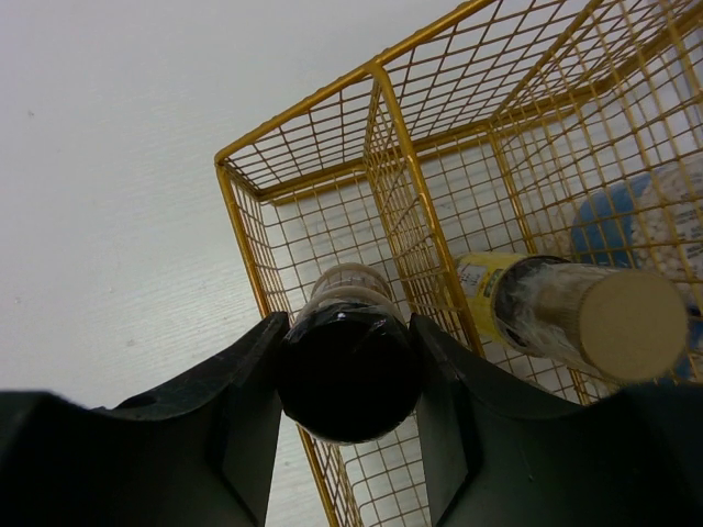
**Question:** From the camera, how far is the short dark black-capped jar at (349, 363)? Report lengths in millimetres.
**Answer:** 114

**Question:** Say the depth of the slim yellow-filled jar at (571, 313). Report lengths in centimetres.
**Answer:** 10.8

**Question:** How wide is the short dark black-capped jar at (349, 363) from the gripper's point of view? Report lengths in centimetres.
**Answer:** 3.8

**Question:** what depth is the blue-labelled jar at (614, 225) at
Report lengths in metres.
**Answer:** 0.175

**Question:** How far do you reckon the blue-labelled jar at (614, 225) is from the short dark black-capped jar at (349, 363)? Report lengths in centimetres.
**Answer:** 13.1

